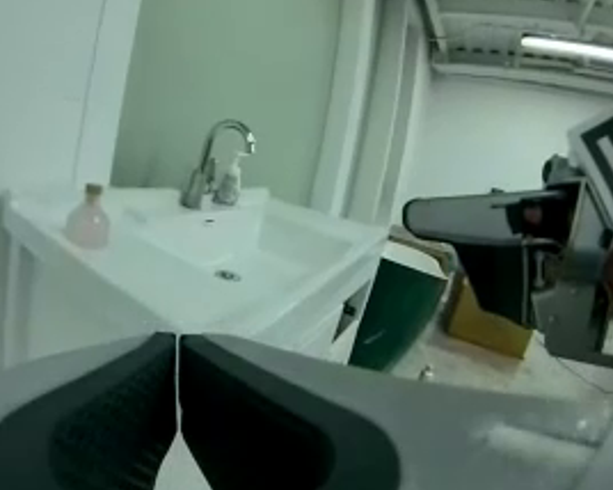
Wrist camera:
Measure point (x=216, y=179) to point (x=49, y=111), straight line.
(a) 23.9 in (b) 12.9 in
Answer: (a)
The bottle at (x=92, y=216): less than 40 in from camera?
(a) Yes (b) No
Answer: (a)
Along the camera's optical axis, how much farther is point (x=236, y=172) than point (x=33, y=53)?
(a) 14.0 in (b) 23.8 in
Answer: (b)
